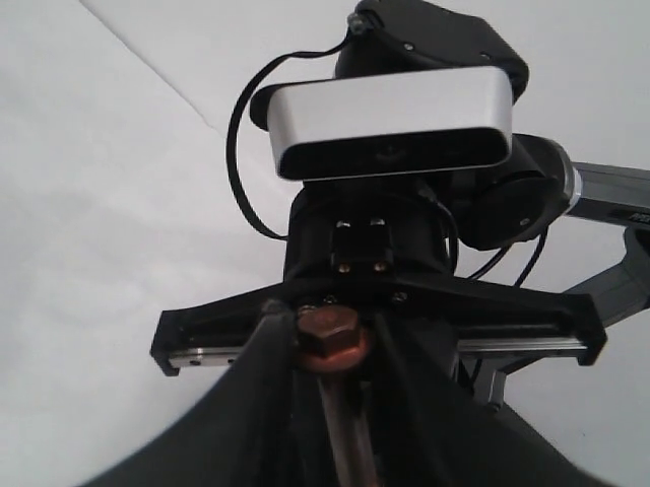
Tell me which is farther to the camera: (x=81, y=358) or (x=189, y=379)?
(x=189, y=379)

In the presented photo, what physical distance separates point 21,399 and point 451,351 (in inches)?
13.26

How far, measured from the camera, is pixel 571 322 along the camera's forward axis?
15.6 cm

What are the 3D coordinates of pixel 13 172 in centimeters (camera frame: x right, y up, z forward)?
(-29.0, 4.6, 47.1)

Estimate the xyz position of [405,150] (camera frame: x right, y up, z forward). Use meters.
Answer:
(0.026, 0.023, 0.164)

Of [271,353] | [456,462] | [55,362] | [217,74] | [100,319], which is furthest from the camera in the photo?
[217,74]

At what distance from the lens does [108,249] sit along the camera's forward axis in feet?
1.62

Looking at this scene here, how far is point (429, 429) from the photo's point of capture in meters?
0.07

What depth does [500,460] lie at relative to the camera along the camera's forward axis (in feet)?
0.21

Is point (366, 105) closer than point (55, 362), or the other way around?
point (366, 105)

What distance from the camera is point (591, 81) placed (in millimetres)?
638

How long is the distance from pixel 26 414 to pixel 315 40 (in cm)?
53.8

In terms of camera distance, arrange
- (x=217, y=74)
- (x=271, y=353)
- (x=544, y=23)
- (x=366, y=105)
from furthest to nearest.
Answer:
(x=217, y=74) > (x=544, y=23) > (x=366, y=105) > (x=271, y=353)

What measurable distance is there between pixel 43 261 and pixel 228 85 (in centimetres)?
39.0

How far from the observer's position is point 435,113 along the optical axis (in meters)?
0.16

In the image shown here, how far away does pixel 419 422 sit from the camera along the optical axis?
0.07m

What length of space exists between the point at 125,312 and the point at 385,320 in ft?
1.33

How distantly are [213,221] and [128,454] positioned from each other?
30.2 cm

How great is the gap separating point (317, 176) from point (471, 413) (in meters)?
0.11

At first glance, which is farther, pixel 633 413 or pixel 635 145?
pixel 633 413

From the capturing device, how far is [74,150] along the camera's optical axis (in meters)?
0.54

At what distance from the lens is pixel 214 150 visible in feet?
2.42

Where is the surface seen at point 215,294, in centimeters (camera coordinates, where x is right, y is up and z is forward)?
(-12.2, -8.1, 55.8)
